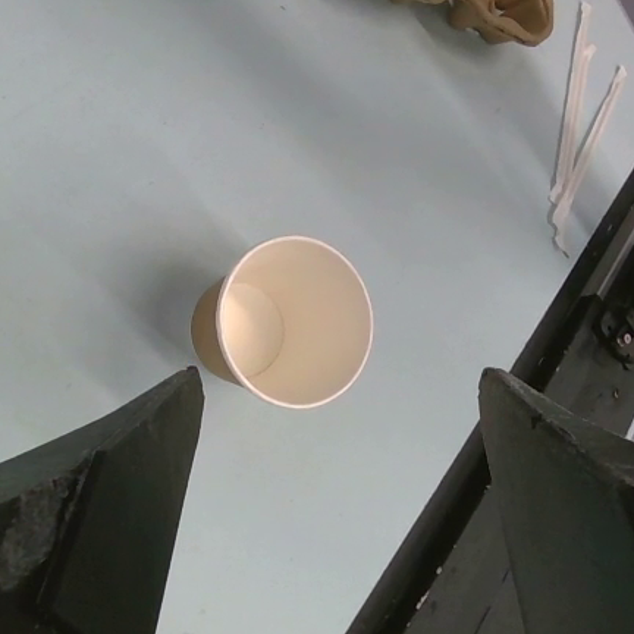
**Question:** lateral offset of the cup located at (286, 322) from the gripper fingers, in cm? Round it.
**Answer:** left: 4

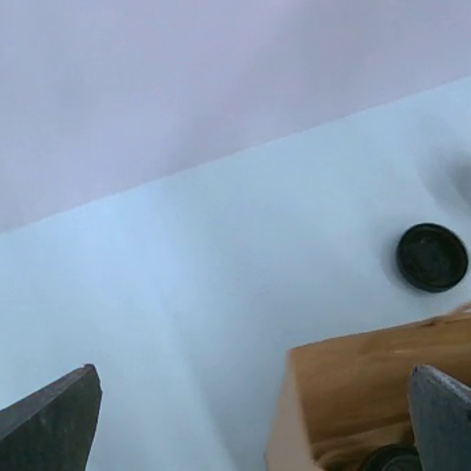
**Question:** lateral offset of the bag located at (361, 394) from the gripper fingers, in cm? Round it.
**Answer:** right: 8

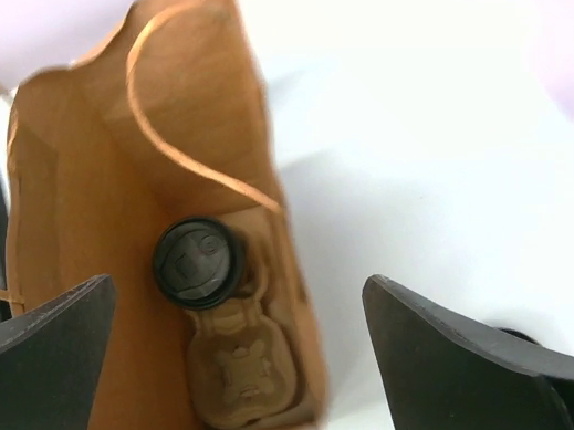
**Question:** lateral offset of the black-lidded cup located at (199, 260) from the gripper fingers, in cm? Round it.
**Answer:** left: 3

